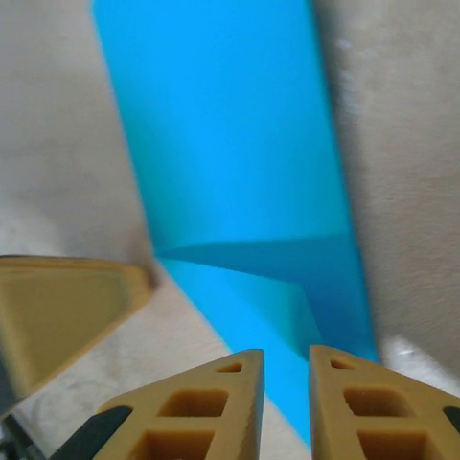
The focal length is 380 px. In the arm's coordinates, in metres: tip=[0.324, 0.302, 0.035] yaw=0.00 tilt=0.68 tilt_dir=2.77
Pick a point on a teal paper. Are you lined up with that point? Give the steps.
Teal paper: pixel (218, 79)
Where the gripper would land, going straight down: (331, 330)
Gap right in the image ≈ -0.041 m
Gap up in the image ≈ 0.072 m
Image right, in the arm's axes = (cos(yaw), sin(yaw)) = (cos(0.00), sin(0.00)) = (1.000, 0.000)
Image up, in the arm's axes = (-sin(yaw), cos(yaw)) = (0.000, 1.000)
Move = gap right · image right + gap up · image up = -0.041 · (1.000, 0.000) + 0.072 · (0.000, 1.000) = (-0.041, 0.072) m
New position = tip + move = (0.324, 0.302) + (-0.041, 0.072) = (0.283, 0.374) m
Length of the move = √((-0.041)² + 0.072²) = 0.083 m
Lined up (within 0.02 m)? 0.083 ≥ 0.02, so no
